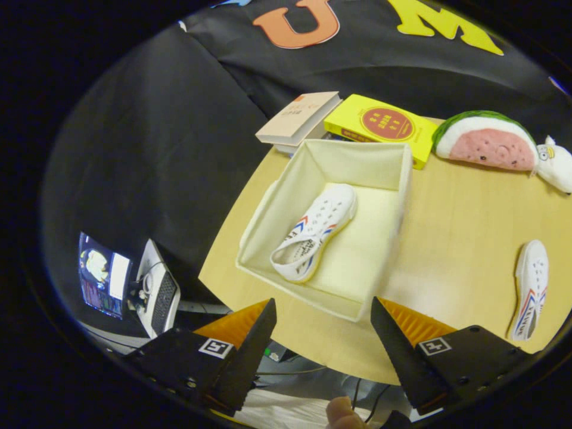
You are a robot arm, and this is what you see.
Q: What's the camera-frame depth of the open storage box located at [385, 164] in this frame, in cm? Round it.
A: 27
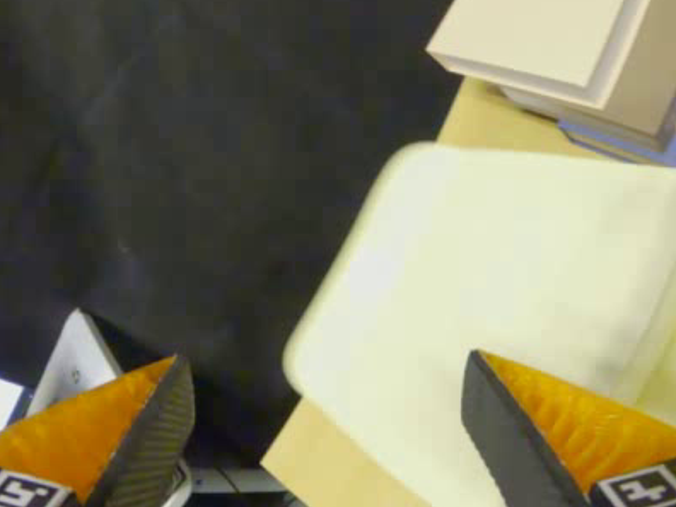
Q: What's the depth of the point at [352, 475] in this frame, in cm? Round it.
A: 50
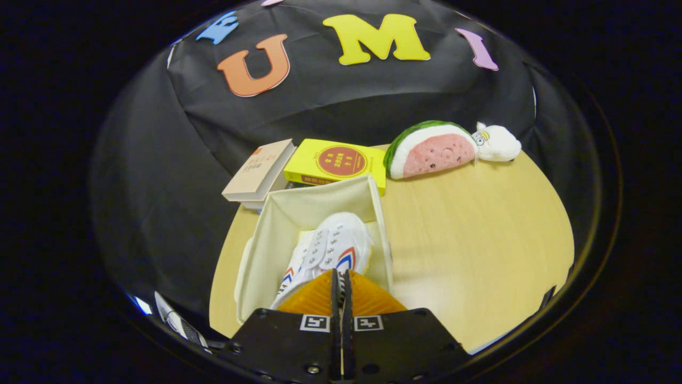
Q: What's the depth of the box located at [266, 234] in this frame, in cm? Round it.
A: 25
